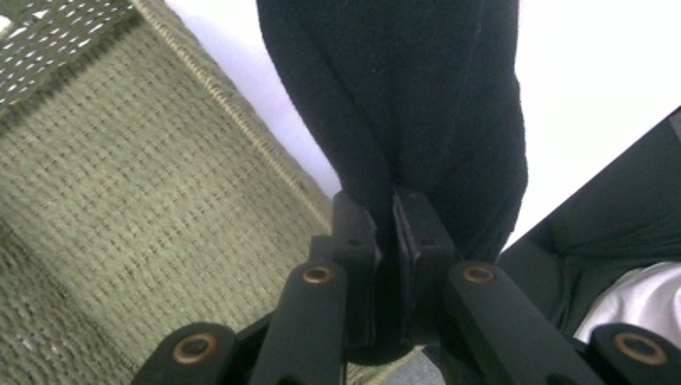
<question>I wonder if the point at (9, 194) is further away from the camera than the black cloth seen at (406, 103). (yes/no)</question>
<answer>yes</answer>
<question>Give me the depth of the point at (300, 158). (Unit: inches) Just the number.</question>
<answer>14.2</answer>
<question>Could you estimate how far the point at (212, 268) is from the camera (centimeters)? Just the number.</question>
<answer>35.7</answer>
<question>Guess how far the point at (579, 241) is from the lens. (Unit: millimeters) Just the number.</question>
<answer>542</answer>
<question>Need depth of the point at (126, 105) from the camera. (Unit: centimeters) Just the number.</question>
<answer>35.0</answer>
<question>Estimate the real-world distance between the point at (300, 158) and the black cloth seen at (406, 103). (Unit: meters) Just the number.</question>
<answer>0.236</answer>
